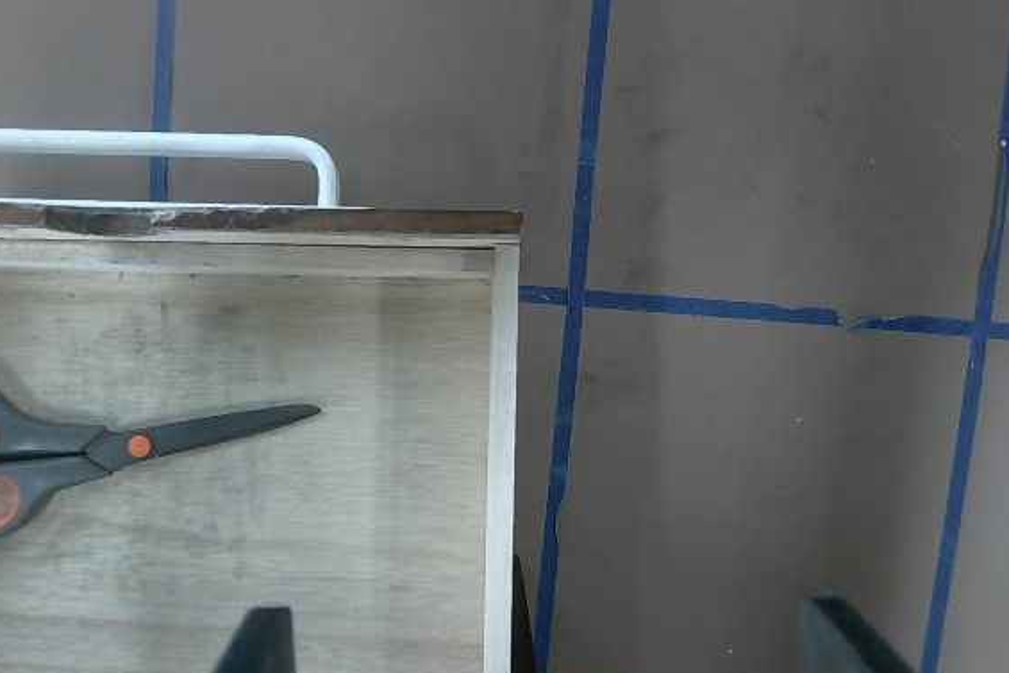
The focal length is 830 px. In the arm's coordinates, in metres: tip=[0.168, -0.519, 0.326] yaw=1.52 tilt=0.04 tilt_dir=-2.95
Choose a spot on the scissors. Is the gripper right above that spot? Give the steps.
Scissors: at (0, 457)
Spot straight below the gripper: (515, 440)
Gap right in the image: about -0.224 m
Gap up in the image: about -0.010 m
Image right, in the arm's axes = (cos(yaw), sin(yaw)) = (cos(1.52), sin(1.52)) = (0.051, 0.999)
Image up, in the arm's axes = (-sin(yaw), cos(yaw)) = (-0.999, 0.051)
Move = gap right * image right + gap up * image up = -0.224 * (0.051, 0.999) + (-0.010) * (-0.999, 0.051) = (-0.001, -0.224) m
Target = tip + move = (0.168, -0.519) + (-0.001, -0.224) = (0.167, -0.743) m
Length of the move = sqrt((-0.001)^2 + (-0.224)^2) = 0.224 m
Lined up (within 0.02 m)? 0.224 >= 0.02, so no
